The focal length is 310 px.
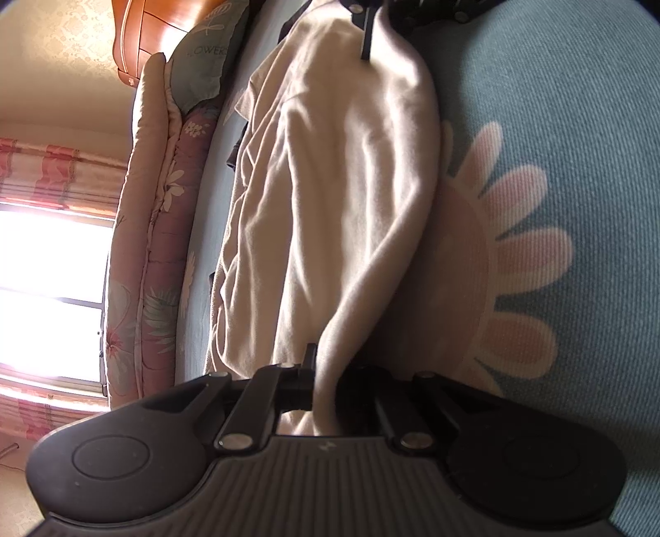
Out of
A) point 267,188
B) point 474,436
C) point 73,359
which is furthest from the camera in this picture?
point 73,359

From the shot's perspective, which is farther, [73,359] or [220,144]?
[73,359]

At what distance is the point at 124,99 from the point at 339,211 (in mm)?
2198

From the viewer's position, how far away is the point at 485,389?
3.23 inches

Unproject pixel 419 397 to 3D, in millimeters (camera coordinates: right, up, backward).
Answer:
(27, -35, -83)

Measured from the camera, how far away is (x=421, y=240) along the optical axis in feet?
0.361

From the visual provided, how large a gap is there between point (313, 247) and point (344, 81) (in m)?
0.108

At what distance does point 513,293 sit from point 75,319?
2.737 m

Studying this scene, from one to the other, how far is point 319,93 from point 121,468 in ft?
0.675

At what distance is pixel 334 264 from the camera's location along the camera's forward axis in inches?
5.76

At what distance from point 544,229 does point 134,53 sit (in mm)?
1686

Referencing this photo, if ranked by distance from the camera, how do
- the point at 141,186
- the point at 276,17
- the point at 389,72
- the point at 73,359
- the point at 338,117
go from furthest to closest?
the point at 73,359, the point at 141,186, the point at 276,17, the point at 338,117, the point at 389,72

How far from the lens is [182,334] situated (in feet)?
2.035

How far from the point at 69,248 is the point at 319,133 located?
2.629 metres

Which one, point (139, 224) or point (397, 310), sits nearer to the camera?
point (397, 310)

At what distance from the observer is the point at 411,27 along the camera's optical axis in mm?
121

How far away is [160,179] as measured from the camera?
749 mm

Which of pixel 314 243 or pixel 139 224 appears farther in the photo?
pixel 139 224

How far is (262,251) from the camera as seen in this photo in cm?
19.0

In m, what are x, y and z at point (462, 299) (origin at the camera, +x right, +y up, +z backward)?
(0.045, -0.007, -0.094)

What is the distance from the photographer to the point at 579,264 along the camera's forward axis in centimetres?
6.1

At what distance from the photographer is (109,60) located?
40.25 inches

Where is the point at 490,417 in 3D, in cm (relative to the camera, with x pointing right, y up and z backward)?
(4.1, -3.4, -6.3)
